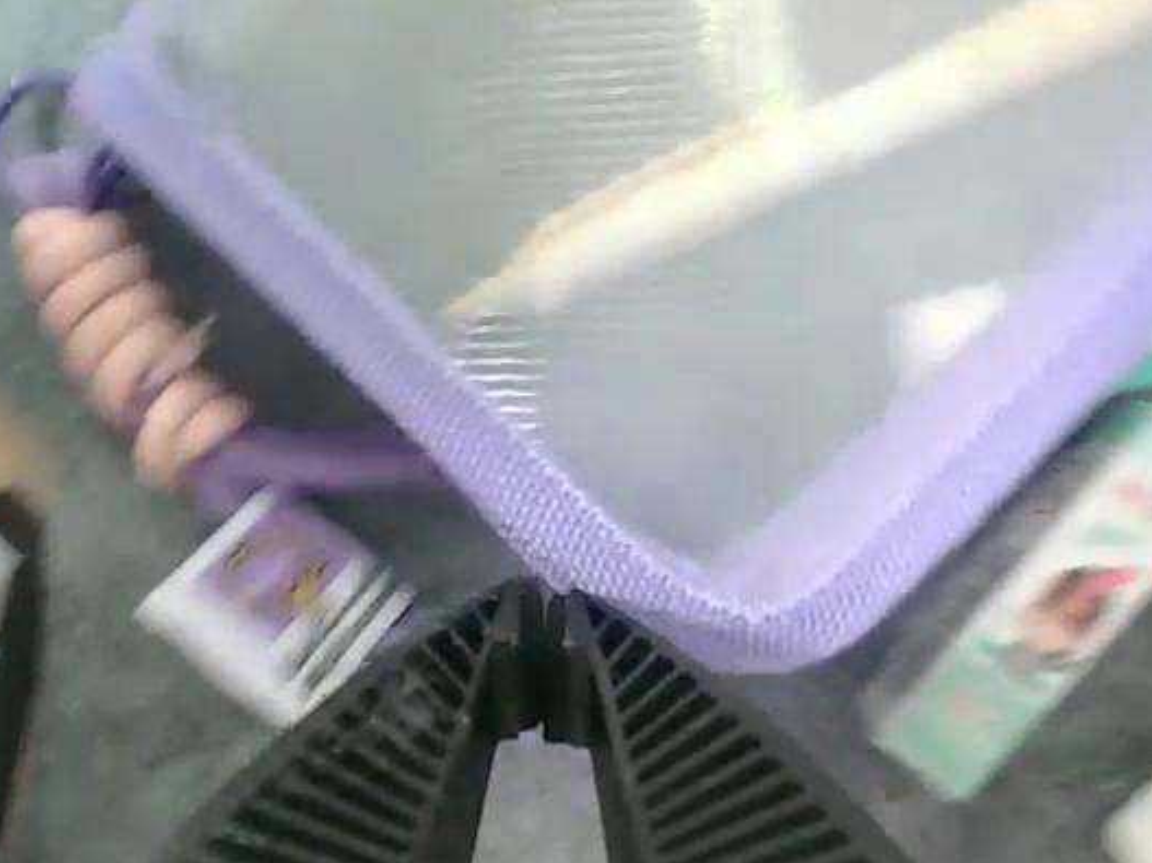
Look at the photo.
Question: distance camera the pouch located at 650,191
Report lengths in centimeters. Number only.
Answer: 15.3

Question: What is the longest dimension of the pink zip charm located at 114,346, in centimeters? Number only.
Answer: 4.8

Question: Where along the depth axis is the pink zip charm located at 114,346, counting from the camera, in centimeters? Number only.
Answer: 15.7

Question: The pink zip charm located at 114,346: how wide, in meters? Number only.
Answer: 0.020

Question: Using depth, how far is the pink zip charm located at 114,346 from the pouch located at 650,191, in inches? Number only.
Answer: 3.5

